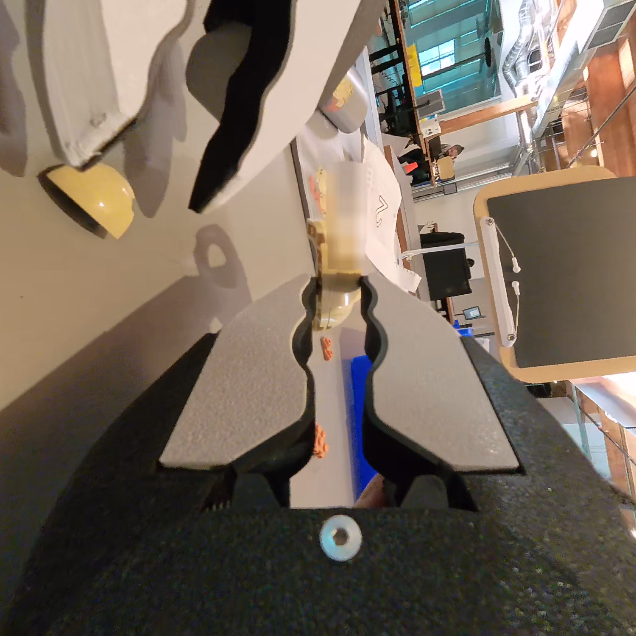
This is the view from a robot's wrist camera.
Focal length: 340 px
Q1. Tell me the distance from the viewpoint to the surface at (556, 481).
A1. 60 millimeters

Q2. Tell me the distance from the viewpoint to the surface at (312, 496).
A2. 208 millimeters

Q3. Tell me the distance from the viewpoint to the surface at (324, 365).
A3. 250 millimeters

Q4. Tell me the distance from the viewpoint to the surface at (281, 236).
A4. 217 millimeters

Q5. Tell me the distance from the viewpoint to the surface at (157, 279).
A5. 127 millimeters

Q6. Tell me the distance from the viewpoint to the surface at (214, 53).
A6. 124 millimeters

